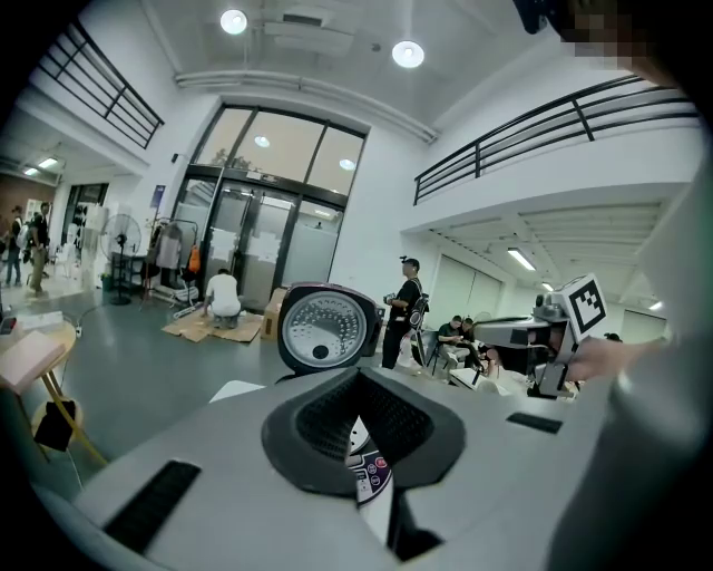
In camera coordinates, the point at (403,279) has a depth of 3.5 meters.
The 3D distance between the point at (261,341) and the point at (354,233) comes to 2.4 meters.
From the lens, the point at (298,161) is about 2.8 meters away.
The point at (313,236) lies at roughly 3.1 meters from the camera.
